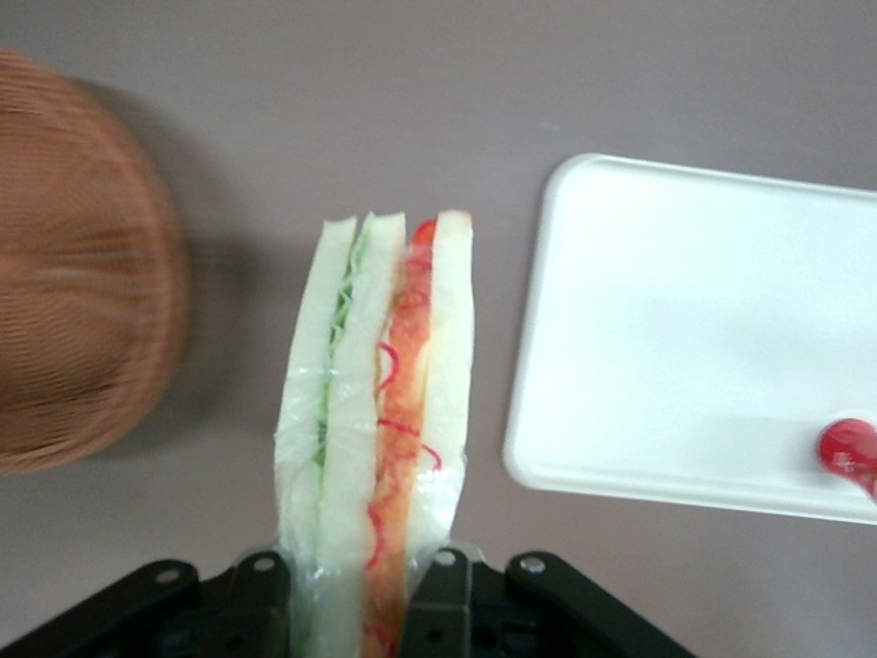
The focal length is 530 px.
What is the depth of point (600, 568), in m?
0.464
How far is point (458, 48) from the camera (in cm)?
37.2
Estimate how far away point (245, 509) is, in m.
0.451
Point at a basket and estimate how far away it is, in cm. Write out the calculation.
Pixel: (76, 261)
Opposite edges: (95, 103), (95, 451)
Size in pixels = 451 − 103 = 348 px
Actual size ≈ 24.4 cm
Distance = focal length × actual size / size in pixels = 530 × 24.4 / 348 = 37.2 cm
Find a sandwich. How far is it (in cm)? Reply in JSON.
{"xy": [377, 411], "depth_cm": 12.4}
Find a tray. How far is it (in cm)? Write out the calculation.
Pixel: (685, 315)
Opposite edges: (687, 504), (722, 172)
Size in pixels = √((722 − 687)² + (504 − 172)²) = 334 px
Actual size ≈ 26.9 cm
Distance = focal length × actual size / size in pixels = 530 × 26.9 / 334 = 42.7 cm
